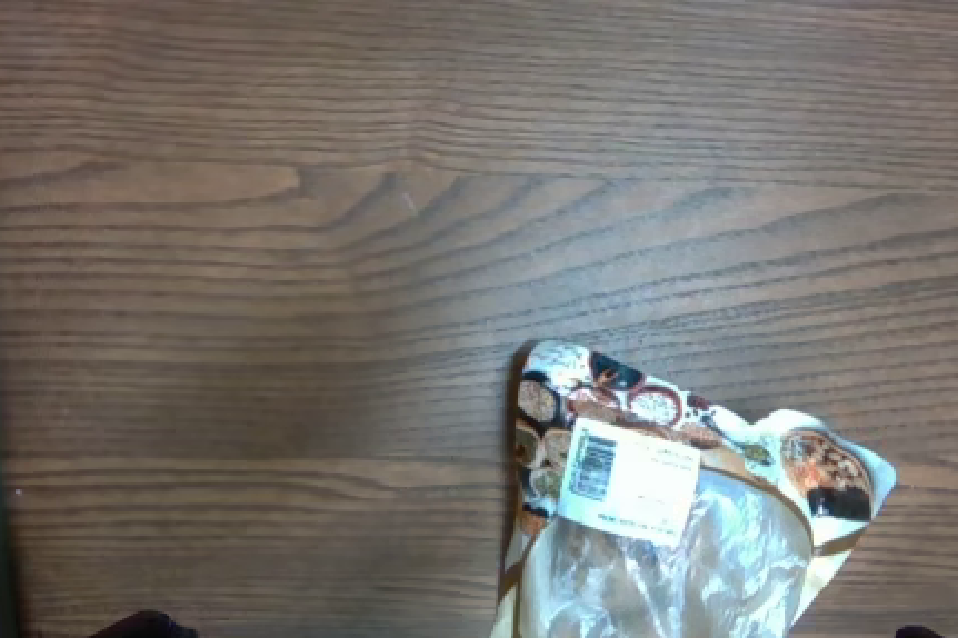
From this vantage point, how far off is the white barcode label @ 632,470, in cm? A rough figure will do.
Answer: 27 centimeters
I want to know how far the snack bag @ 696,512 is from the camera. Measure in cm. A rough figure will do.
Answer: 27 centimeters
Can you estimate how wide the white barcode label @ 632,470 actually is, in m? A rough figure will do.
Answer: 0.05 meters
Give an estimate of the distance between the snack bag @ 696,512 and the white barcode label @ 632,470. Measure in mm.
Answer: 29 millimeters
